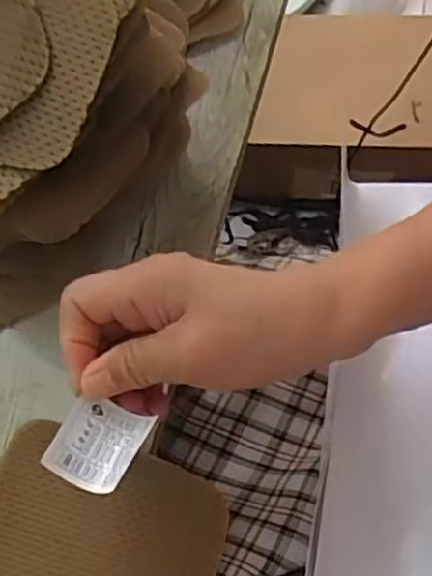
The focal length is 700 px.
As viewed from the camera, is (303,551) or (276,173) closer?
(303,551)

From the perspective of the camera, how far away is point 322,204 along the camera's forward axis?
1102mm

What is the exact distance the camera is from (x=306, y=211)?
110.2cm

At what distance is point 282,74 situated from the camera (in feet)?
3.579

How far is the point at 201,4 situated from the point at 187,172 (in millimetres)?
129

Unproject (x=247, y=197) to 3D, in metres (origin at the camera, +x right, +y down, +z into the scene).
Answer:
(0.048, -0.133, 1.118)

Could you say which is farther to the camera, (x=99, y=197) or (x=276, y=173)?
(x=276, y=173)

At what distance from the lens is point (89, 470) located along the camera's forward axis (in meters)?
0.291

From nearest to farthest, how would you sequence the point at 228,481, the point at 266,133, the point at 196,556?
1. the point at 196,556
2. the point at 228,481
3. the point at 266,133

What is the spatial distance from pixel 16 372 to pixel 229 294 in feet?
0.534

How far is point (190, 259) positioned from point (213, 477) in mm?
159

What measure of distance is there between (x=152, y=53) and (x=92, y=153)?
6.7cm

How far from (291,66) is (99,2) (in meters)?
0.801

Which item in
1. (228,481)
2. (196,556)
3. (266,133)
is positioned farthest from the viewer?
(266,133)

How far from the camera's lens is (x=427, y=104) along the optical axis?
1.067 meters

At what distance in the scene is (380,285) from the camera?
1.011 feet

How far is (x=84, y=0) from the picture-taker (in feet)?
1.113

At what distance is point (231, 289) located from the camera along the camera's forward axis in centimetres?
29.6

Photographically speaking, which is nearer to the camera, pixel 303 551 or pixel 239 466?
pixel 303 551

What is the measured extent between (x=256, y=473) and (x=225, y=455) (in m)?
0.022

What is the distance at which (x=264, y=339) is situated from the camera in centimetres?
29.2

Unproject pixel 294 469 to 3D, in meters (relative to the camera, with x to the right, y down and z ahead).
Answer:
(0.046, 0.106, 0.397)

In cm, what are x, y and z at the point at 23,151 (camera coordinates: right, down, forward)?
(-8.9, -6.1, 33.7)
